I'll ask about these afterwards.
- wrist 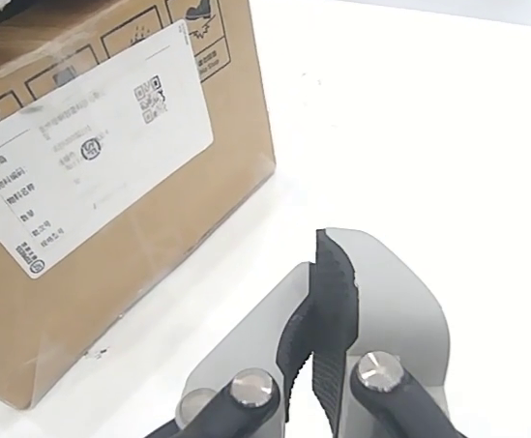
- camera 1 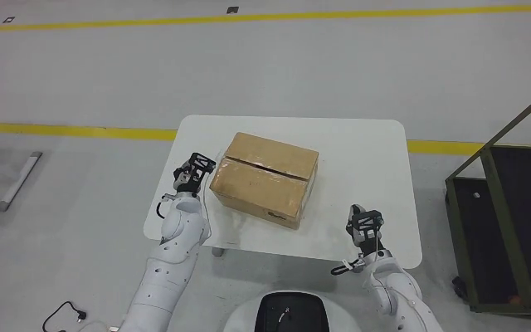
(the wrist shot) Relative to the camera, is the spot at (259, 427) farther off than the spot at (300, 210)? no
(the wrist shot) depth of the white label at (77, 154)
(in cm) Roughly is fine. 23 centimeters
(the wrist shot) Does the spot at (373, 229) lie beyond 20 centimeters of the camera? yes
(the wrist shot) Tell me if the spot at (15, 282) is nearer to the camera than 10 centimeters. no
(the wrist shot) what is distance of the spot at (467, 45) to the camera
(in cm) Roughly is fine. 46 centimeters
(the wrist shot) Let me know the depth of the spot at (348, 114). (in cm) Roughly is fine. 41 centimeters
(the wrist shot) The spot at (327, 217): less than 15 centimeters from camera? no
